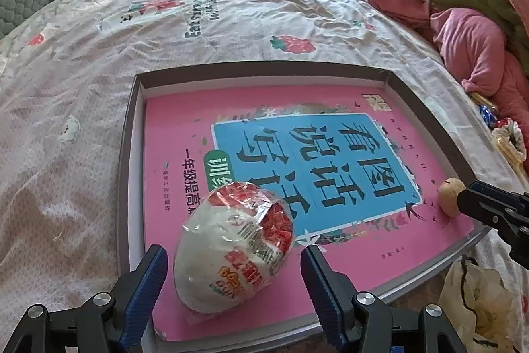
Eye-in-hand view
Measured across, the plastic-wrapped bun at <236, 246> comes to 5 cm.
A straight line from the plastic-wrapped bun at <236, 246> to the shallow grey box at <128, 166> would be 10 cm long.
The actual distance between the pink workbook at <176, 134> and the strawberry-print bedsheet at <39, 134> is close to 14 cm.
